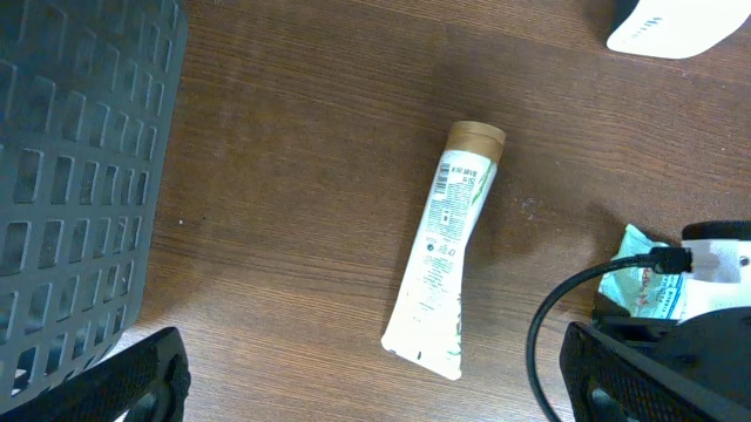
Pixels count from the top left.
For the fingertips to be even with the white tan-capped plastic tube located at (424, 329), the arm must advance 0.18 m.
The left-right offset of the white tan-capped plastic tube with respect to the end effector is 0.04 m to the right.
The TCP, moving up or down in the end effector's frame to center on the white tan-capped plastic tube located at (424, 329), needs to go 0.16 m down.
